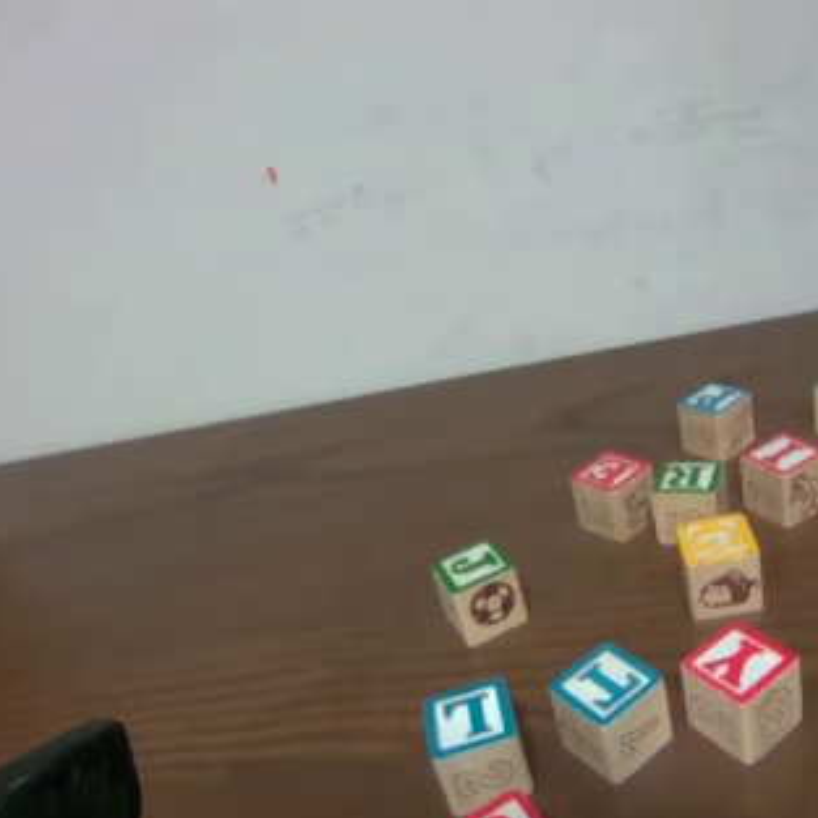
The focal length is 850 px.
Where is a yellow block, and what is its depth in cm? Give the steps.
Pixel: (719, 555)
Opposite edges: (682, 573), (759, 560)
Apparent size = sqrt((759 - 682)^2 + (573 - 560)^2) = 78 px
Actual size: about 3.2 cm
Distance = focal length * actual size / apparent size = 850 * 3.2 / 78 = 34.9 cm
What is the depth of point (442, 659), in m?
0.369
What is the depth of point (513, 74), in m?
0.536
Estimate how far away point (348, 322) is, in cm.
61.9
